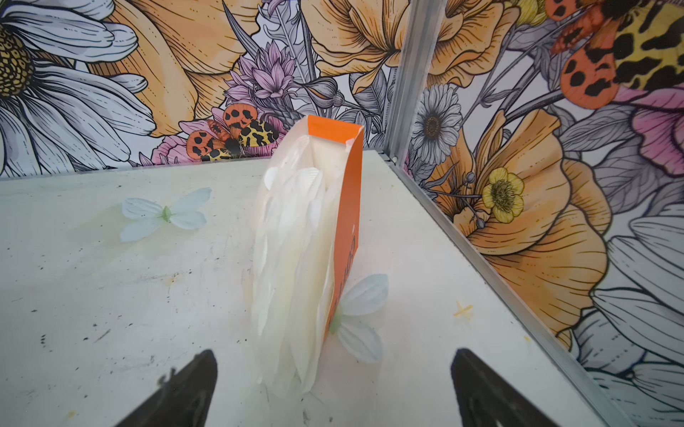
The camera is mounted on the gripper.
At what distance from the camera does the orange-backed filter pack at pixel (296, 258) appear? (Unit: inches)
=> 5.6 in
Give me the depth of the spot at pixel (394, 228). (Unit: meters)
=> 0.304 m
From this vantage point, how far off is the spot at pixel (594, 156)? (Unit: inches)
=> 8.5 in
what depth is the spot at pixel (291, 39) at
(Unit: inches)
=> 13.9 in
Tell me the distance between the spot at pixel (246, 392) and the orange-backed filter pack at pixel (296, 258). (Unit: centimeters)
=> 10.6 cm
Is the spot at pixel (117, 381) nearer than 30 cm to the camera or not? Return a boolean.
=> true
